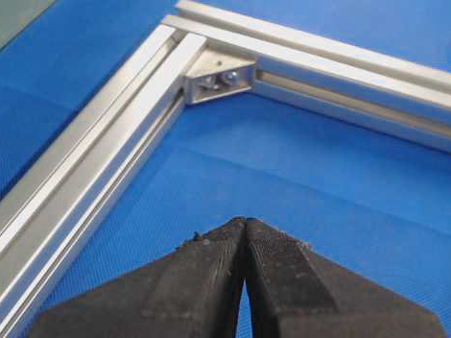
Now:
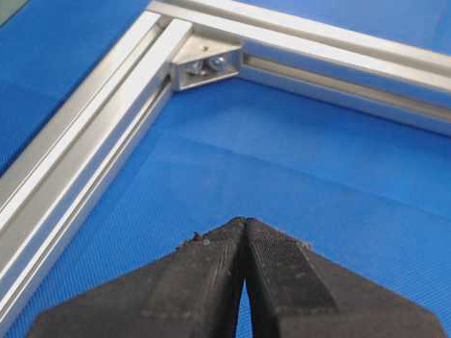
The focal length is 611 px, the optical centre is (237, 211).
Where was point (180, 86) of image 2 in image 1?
[193, 100]
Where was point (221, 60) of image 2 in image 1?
[234, 74]
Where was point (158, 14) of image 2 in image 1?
[173, 28]
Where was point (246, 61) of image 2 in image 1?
[259, 77]
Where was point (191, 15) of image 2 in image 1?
[206, 30]
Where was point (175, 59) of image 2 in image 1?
[188, 72]
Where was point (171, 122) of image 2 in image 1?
[183, 135]
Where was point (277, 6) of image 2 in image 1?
[290, 23]
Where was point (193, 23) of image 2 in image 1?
[208, 38]
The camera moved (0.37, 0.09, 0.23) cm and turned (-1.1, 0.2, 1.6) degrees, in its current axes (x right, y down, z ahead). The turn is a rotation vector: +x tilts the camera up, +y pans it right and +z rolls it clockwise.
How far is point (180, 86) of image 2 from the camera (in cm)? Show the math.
Same point in image 1: (193, 100)
Lens distortion: small
Without the rotation = (193, 100) rotated by (1.1, -0.2, -1.6) degrees = (187, 89)
Parallax in x = 187 - 180 = 7 px, too small to triangulate
Estimated depth ≈ 32.9 cm
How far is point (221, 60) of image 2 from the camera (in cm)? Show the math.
Same point in image 1: (234, 74)
Lens distortion: small
Without the rotation = (234, 74) rotated by (1.1, -0.2, -1.6) degrees = (228, 62)
Parallax in x = 228 - 221 = 7 px, too small to triangulate
Estimated depth ≈ 33.0 cm
